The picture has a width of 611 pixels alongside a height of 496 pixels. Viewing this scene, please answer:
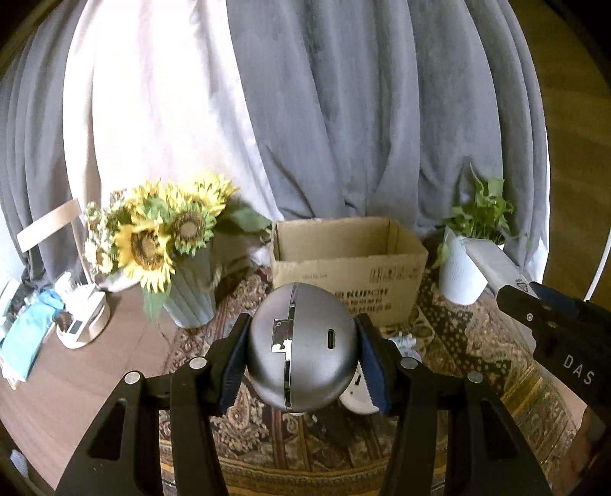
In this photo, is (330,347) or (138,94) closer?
(330,347)

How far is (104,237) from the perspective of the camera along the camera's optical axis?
0.760 ft

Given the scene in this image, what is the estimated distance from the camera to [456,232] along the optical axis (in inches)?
14.20

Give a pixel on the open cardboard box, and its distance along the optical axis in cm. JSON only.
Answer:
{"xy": [348, 260], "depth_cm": 30.0}

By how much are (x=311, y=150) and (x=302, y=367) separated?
37.6 cm

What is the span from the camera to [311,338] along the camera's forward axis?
0.089 metres

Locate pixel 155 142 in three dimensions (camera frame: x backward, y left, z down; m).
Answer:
(-0.353, 0.288, -0.227)

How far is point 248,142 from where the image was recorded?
437 millimetres

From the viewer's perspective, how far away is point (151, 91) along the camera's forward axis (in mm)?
296

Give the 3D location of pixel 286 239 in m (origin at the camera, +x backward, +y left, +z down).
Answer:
(-0.434, 0.029, -0.036)

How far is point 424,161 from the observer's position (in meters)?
0.452

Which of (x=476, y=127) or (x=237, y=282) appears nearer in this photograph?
(x=476, y=127)

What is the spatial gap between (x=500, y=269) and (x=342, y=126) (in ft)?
1.144

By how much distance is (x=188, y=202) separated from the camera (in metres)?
0.275

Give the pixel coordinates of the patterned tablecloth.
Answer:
(477,366)

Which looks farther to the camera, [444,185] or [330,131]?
[444,185]

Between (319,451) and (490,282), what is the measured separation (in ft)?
0.827

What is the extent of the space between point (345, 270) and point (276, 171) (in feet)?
0.959

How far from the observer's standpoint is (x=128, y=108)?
0.961ft
